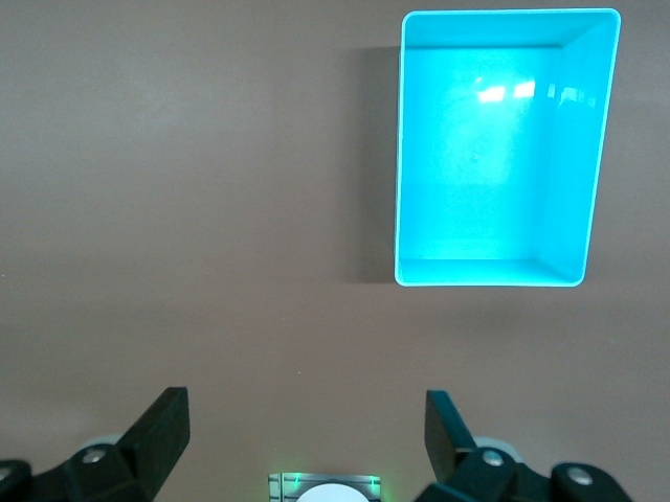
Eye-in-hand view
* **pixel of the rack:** Not in view
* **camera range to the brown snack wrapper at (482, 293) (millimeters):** No brown snack wrapper in this image
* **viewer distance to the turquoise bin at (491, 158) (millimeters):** 578
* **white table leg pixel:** Not found
